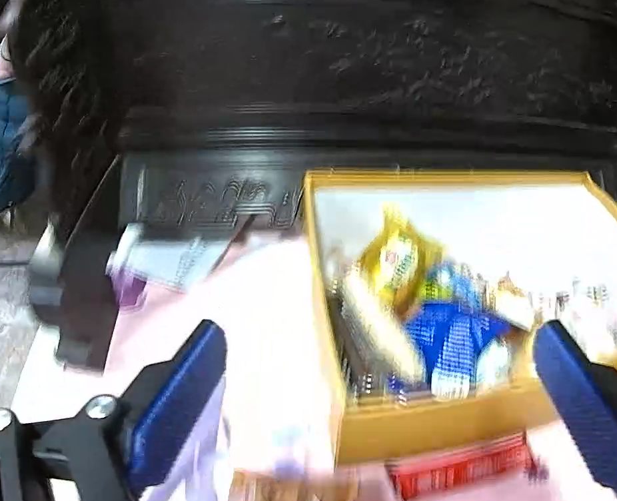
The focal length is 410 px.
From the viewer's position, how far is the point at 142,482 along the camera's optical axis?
0.222 feet

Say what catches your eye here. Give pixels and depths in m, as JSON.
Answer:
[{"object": "dark carved wooden cabinet", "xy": [379, 51], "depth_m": 0.350}, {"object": "yellow bag", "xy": [399, 268], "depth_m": 0.347}, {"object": "blue packet", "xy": [456, 342], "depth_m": 0.313}, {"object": "white booklet", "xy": [166, 261], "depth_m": 0.442}, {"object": "tan cardboard box", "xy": [446, 429], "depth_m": 0.237}, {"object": "red packet", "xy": [459, 469], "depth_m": 0.265}]

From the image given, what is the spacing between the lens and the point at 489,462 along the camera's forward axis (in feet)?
0.870

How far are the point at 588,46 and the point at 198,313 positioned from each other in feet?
1.663

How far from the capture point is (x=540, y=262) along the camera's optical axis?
45.2cm

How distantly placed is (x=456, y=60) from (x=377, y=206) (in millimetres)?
168

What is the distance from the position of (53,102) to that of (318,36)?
0.786 ft

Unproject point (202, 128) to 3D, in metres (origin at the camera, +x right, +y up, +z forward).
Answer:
(-0.111, 0.120, 0.395)

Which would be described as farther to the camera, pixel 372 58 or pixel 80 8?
pixel 372 58

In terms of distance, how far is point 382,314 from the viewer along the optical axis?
30.7cm

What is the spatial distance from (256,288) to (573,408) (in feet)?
1.159

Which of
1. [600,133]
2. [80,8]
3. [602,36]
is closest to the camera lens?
[80,8]

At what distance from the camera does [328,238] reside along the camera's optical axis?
1.375 feet

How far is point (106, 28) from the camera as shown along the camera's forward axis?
1.021 ft

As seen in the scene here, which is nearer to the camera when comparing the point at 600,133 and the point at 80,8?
the point at 80,8

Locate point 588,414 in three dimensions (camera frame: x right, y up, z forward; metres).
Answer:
(0.060, -0.039, 0.071)

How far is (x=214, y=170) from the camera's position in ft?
1.347

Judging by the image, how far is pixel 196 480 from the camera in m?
0.271
